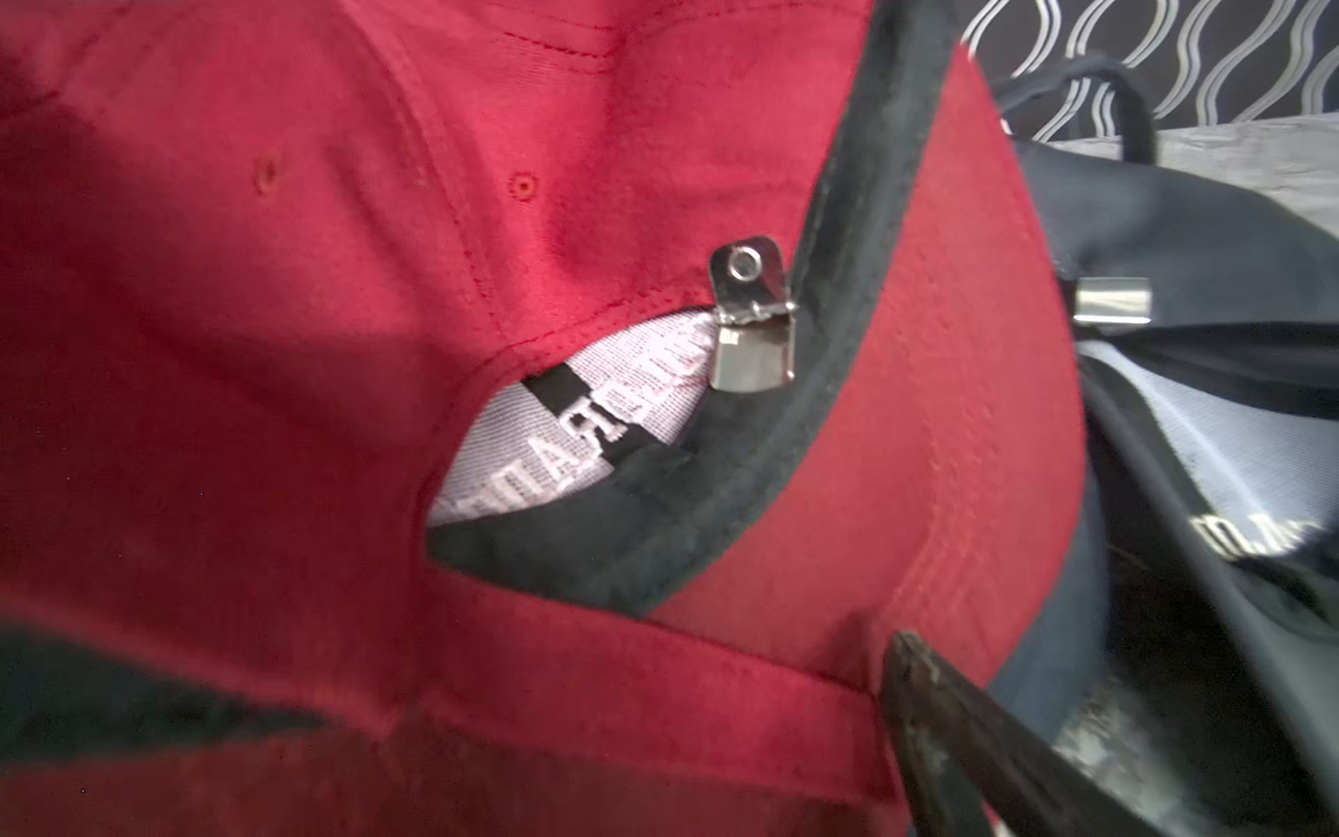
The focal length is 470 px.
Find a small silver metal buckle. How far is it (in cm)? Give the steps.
Pixel: (755, 309)
Opposite edges: (716, 315), (792, 314)
Span in pixels = sqrt((792 - 716)^2 + (315 - 314)^2) = 76 px
Actual span ≈ 1.6 cm
Depth = focal length * actual span / span in pixels = 470 * 1.6 / 76 = 9.9 cm
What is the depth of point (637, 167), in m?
0.112
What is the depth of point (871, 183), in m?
0.095
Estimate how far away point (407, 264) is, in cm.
11.1
